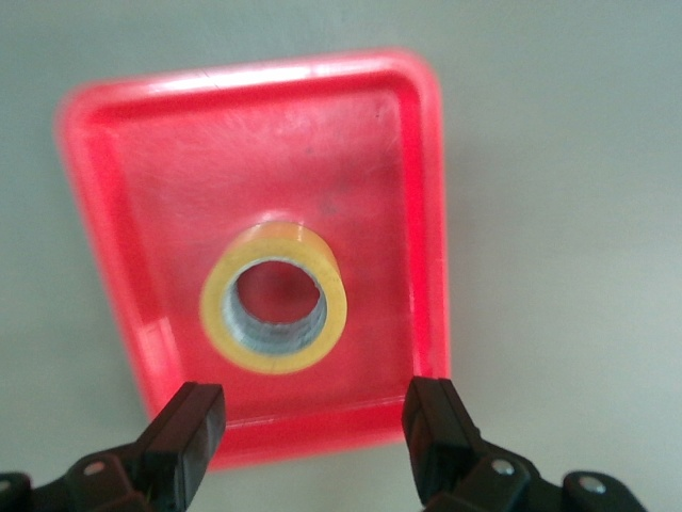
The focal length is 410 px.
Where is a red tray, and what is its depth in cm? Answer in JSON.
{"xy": [183, 159], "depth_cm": 31.6}
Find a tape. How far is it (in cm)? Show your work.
Position in the image: (263, 347)
Edges: (234, 362), (322, 238)
Apparent size = √((322 − 234)² + (362 − 238)²) = 152 px
Real size ≈ 11.9 cm
Depth = focal length × real size ÷ apparent size = 410 × 11.9 ÷ 152 = 32.1 cm
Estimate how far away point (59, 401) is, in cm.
37.7
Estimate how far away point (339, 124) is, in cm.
31.8
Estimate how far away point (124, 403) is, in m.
0.383
